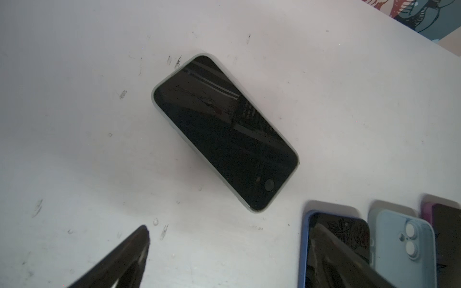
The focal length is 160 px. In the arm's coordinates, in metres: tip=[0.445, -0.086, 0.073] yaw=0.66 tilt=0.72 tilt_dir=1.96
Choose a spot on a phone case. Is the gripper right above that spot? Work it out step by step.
Phone case: at (402, 241)
Where the gripper would land: (215, 212)
Gap right in the picture ~ 0.211 m
Gap up in the picture ~ -0.037 m
Picture right, in the arm's axes = (cos(yaw), sin(yaw)) = (cos(0.66), sin(0.66)) = (0.790, 0.613)
Picture up, in the arm's axes = (-sin(yaw), cos(yaw)) = (-0.613, 0.790)
Move = gap right * picture right + gap up * picture up = 0.211 * (0.790, 0.613) + (-0.037) * (-0.613, 0.790) = (0.189, 0.100) m
Goal = tip + move = (0.445, -0.086) + (0.189, 0.100) = (0.634, 0.014) m
Length of the move = sqrt(0.189**2 + 0.100**2) = 0.214 m
Lined up (within 0.02 m)? 0.214 >= 0.02, so no
